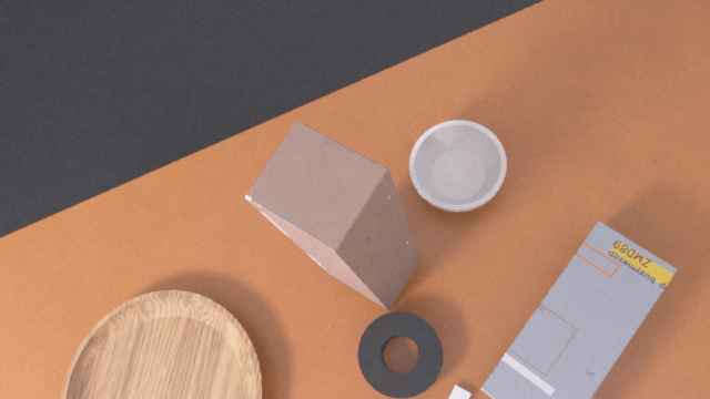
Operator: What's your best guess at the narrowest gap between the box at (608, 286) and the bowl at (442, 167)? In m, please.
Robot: approximately 0.08 m
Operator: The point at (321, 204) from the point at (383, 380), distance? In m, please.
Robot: approximately 0.23 m
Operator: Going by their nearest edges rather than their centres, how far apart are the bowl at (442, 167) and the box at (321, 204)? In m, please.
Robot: approximately 0.04 m
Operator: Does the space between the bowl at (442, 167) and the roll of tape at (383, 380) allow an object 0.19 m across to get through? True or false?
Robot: false
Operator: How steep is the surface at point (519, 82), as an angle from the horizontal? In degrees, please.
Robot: approximately 0°
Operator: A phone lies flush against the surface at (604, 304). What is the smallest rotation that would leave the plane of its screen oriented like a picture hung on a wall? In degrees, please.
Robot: approximately 90°
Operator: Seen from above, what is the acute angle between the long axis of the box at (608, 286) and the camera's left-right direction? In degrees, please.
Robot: approximately 52°
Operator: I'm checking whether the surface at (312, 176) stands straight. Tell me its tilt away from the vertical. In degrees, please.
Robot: approximately 90°
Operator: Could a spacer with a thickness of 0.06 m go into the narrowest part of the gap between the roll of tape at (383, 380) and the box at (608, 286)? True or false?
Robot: false
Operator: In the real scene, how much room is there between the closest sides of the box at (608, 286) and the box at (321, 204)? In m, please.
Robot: approximately 0.10 m
